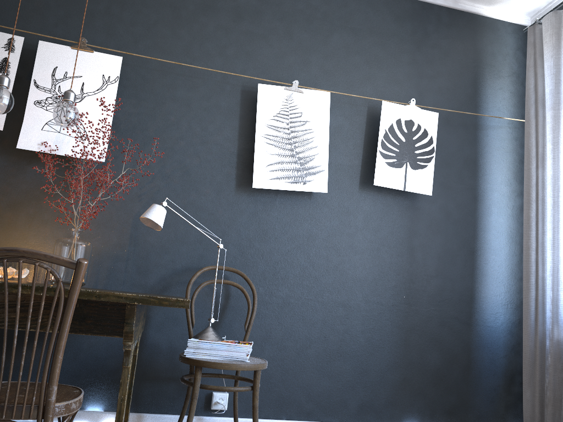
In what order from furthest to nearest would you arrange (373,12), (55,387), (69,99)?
(373,12)
(69,99)
(55,387)

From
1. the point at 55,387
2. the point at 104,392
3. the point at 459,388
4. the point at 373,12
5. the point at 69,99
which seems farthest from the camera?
the point at 373,12

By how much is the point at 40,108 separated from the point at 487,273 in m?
2.94

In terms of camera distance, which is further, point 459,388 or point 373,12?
point 373,12

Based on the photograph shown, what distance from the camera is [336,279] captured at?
3.02 m

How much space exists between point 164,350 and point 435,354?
1681 millimetres

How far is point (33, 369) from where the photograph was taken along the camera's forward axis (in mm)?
2587

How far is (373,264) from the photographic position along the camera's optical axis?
309 cm

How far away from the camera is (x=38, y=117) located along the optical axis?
2688 mm

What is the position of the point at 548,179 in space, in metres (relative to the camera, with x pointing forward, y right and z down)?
(2.99, 1.64, -0.24)

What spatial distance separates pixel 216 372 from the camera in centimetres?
279

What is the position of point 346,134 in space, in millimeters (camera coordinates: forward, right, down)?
(3184, 422, -548)

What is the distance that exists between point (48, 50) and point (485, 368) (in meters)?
3.28

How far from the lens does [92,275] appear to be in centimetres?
272

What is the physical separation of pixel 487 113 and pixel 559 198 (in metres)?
0.83

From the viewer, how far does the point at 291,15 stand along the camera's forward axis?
127 inches

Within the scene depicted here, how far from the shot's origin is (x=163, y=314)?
2771mm

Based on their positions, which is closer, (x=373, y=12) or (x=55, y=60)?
(x=55, y=60)

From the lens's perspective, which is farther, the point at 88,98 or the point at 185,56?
the point at 185,56

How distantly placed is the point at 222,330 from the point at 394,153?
154 cm

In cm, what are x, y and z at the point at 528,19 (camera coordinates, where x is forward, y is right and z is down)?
(361, 183, -148)

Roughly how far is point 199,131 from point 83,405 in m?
1.67

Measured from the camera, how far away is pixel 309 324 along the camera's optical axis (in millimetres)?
2947
